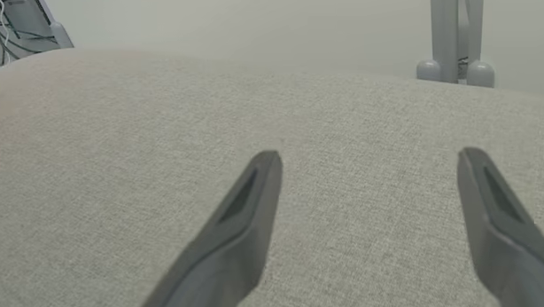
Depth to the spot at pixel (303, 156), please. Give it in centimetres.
28.9
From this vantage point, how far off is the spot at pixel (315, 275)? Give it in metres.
0.211
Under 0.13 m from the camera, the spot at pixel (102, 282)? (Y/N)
N
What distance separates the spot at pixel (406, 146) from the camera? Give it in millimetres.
276
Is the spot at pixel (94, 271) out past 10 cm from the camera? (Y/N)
Y
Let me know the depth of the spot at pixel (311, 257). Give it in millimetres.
220
